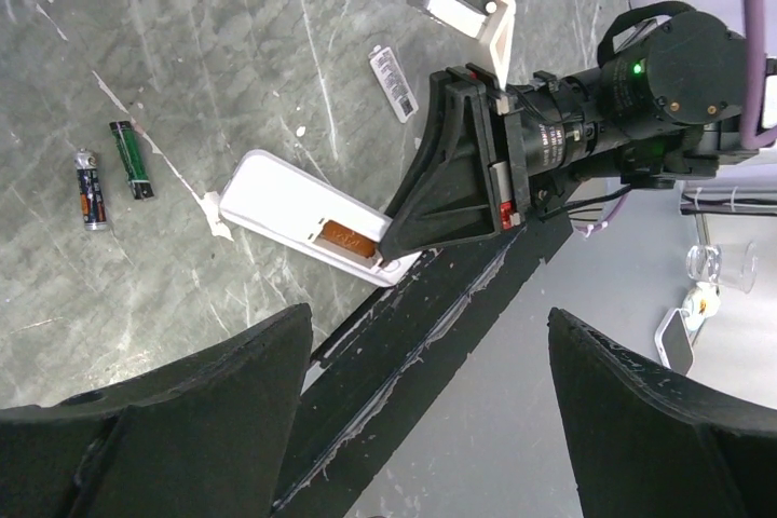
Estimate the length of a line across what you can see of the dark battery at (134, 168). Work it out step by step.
Actual span ~ 4.3 cm
Edges: (119, 121), (144, 199)
Span in the image = sqrt((144 - 119)**2 + (199 - 121)**2) = 82 px
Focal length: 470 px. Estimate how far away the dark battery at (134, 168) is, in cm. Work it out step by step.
Depth = focal length * actual span / span in the image = 470 * 4.3 / 82 = 24.6 cm
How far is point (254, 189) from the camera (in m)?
0.287
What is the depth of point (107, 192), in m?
0.255
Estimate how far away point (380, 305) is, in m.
0.387
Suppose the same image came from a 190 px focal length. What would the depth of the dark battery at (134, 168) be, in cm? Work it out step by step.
Depth = focal length * actual span / span in the image = 190 * 4.3 / 82 = 10.0 cm
